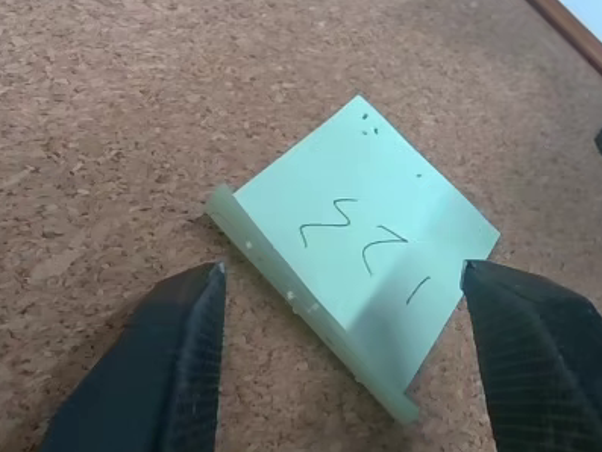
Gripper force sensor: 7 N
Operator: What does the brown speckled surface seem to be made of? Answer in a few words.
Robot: Cork
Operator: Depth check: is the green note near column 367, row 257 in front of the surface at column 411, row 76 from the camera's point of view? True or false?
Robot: True.
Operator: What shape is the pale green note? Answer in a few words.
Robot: Roughly square
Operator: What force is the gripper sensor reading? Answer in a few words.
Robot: 7 N
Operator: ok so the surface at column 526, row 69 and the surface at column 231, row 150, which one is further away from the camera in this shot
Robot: The surface at column 526, row 69.
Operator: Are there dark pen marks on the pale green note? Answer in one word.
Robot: Yes
